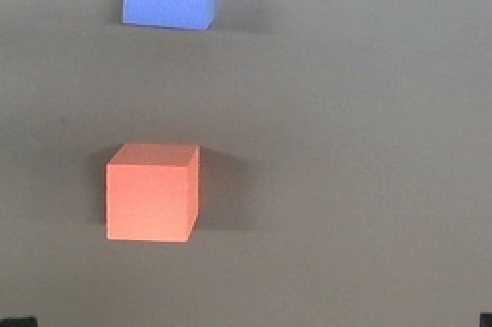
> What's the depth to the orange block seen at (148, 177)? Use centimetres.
56 centimeters
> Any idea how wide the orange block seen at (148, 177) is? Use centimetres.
7 centimeters
